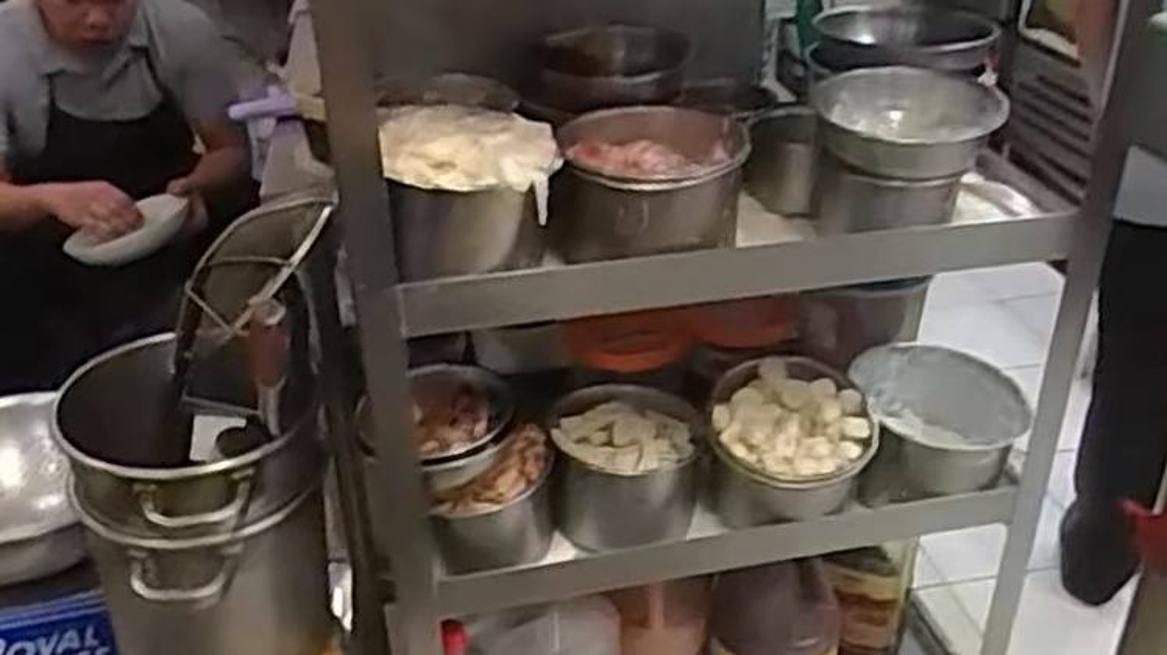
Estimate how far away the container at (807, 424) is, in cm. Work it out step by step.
Edges: (708, 439), (879, 439)
Physical span ≈ 17.6 cm
Apparent span = 879 - 708 = 171 px
Focal length ≈ 1080 px
Depth = focal length × physical span / apparent span = 1080 × 17.6 / 171 = 111.2 cm
